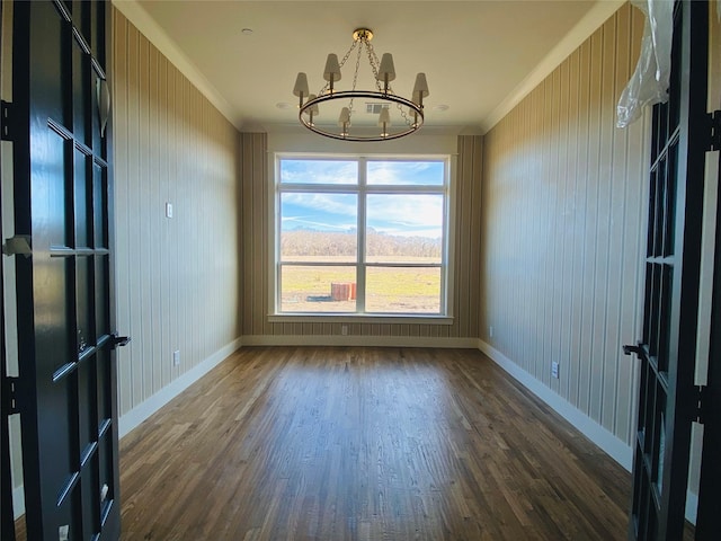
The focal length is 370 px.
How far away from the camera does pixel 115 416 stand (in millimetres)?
1561

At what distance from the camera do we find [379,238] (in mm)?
5035

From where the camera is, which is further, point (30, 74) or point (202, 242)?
point (202, 242)

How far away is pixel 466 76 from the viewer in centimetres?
340

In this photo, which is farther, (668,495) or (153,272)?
(153,272)

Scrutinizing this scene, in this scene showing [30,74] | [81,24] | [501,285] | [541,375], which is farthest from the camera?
[501,285]

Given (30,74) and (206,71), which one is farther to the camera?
(206,71)

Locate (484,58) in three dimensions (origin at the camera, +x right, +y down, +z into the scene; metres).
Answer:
(1.04, -1.77, 3.07)

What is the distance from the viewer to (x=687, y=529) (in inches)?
64.6

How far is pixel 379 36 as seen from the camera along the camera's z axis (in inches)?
109

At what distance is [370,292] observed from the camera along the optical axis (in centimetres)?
506

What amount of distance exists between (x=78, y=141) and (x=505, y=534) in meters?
2.26

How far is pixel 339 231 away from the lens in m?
5.02

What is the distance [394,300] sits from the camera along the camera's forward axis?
5062 millimetres

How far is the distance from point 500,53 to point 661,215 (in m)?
2.31

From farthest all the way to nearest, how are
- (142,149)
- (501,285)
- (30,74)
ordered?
(501,285) → (142,149) → (30,74)

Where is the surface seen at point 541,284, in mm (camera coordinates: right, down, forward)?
(1595, 124, 3258)

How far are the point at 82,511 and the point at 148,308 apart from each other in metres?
1.74

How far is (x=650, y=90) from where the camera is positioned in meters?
1.21

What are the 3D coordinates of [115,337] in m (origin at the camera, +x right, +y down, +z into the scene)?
(-1.00, 0.27, 1.51)

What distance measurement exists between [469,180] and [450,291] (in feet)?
4.84

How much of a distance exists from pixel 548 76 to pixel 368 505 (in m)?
3.51

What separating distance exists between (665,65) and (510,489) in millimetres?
1938
